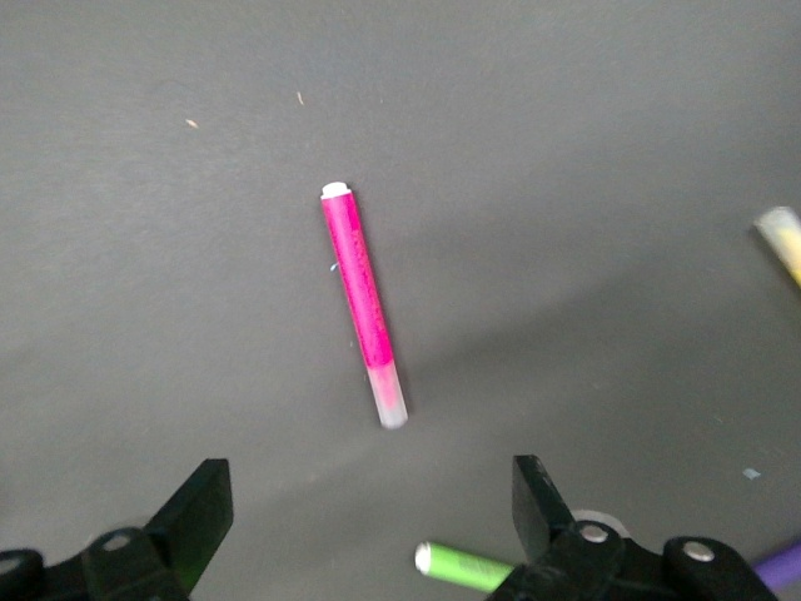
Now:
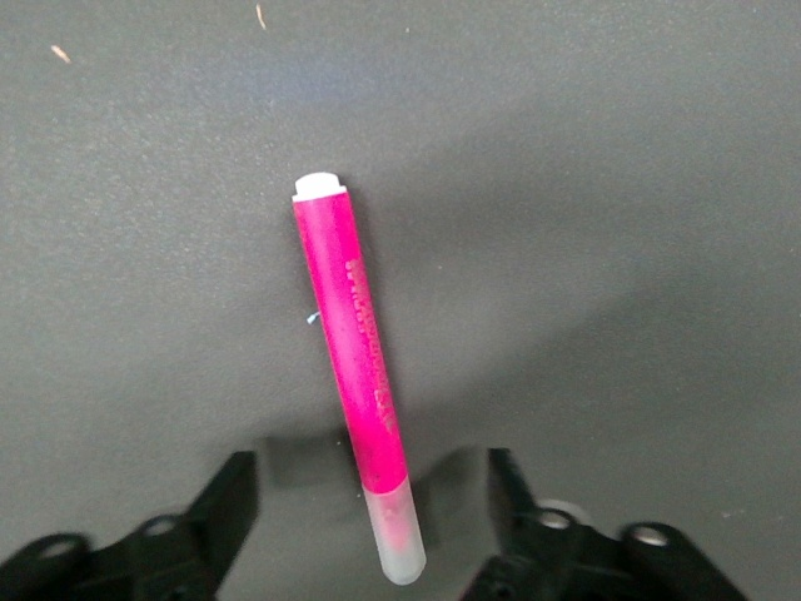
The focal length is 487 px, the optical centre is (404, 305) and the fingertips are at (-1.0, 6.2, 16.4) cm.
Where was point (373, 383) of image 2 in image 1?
[370, 301]
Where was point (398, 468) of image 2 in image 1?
[387, 352]
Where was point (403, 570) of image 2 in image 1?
[393, 420]
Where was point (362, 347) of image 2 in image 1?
[362, 279]
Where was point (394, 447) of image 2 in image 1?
[385, 340]
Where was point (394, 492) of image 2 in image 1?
[385, 368]
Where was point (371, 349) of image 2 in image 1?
[368, 282]
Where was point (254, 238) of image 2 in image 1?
[299, 221]
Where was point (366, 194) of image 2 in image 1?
[362, 193]
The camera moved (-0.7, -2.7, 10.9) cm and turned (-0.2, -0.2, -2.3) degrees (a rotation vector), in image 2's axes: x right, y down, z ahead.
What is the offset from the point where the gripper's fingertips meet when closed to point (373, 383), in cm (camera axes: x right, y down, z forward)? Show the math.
Match in image 1: (370, 301)
Lens distortion: small
With the camera's turn undone = (370, 301) rotated by (0.2, 0.2, 2.3) degrees = (372, 298)
Shift in y = 298 − 383 = -85 px
Pixels from centre = 298 − 305 = -7 px
Depth = (focal length × move down − pixels from centre × move ahead) / shift = (487 × (-2.7) − (-7) × 10.9) / (-85) = (-1314.9 − (-76.3)) / (-85) = -1238.6 / (-85) = 14.6 cm
Right of the camera = (x − centre x) × depth / focal length = (373 − 404) × 14.6 / 487 = -0.9 cm
Down from the camera = (y − centre y) × depth / focal length = (383 − 305) × 14.6 / 487 = 2.3 cm
Offset = (right, down, depth) − fingertips = (-0.9, 2.3, 14.6) − (-1.0, 6.2, 16.4) = (0.1, -3.9, -1.8) cm
If I closed now, would that point be between the fingertips? no
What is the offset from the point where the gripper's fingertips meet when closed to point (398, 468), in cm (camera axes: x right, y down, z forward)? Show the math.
Match in image 1: (387, 352)
Lens distortion: small
With the camera's turn undone = (387, 352) rotated by (0.2, 0.2, 2.3) degrees = (387, 350)
Shift in y = 350 − 468 = -118 px
Pixels from centre = 350 − 305 = 45 px
Depth = (focal length × move down − pixels from centre × move ahead) / shift = (487 × (-2.7) − 45 × 10.9) / (-118) = (-1314.9 − 490.5) / (-118) = -1805.4 / (-118) = 15.3 cm
Right of the camera = (x − centre x) × depth / focal length = (398 − 404) × 15.3 / 487 = -0.2 cm
Down from the camera = (y − centre y) × depth / focal length = (468 − 305) × 15.3 / 487 = 5.1 cm
Offset = (right, down, depth) − fingertips = (-0.2, 5.1, 15.3) − (-1.0, 6.2, 16.4) = (0.8, -1.1, -1.1) cm
If I closed now, would that point be between the fingertips? maybe
